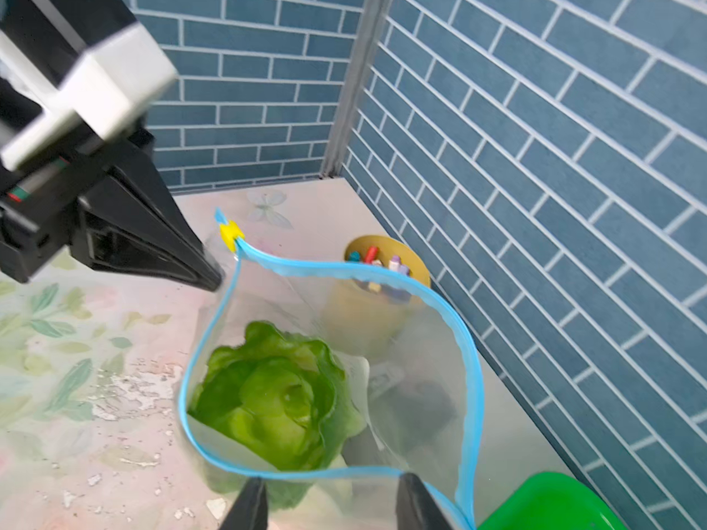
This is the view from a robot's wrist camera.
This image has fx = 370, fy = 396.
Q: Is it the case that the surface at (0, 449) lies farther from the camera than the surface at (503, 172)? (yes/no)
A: No.
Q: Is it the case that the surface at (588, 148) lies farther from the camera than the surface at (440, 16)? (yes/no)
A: No.
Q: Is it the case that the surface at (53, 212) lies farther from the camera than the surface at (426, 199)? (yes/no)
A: No.
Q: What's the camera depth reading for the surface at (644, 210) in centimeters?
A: 45.6 cm.
